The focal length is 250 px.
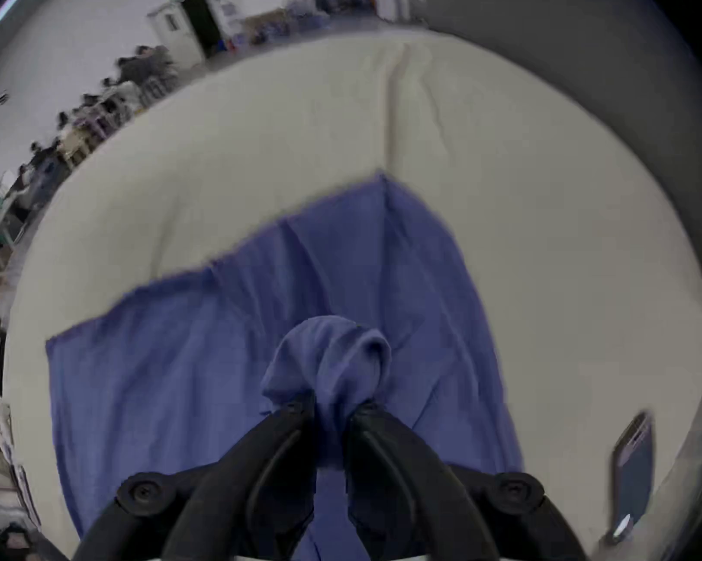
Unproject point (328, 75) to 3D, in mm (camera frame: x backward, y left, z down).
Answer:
(-358, 32, -387)

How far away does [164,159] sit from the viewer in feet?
0.986

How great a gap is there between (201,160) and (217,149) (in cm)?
2.7

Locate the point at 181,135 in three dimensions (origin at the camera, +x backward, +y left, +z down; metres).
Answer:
(-0.331, 0.302, -0.275)

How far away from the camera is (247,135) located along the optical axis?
286mm

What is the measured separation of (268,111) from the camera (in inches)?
12.16

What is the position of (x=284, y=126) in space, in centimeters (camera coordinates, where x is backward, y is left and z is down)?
(-28.2, 8.4, -20.9)

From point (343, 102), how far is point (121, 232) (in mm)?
368

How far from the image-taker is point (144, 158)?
324 millimetres

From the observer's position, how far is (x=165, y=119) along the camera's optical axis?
408 mm

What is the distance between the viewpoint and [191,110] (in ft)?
1.288

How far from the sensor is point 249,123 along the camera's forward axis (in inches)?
11.78

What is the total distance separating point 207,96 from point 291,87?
26.0 centimetres

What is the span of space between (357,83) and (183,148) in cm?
30.4

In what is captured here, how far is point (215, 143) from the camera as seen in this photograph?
290mm

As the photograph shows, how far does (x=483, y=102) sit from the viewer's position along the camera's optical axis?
0.938ft
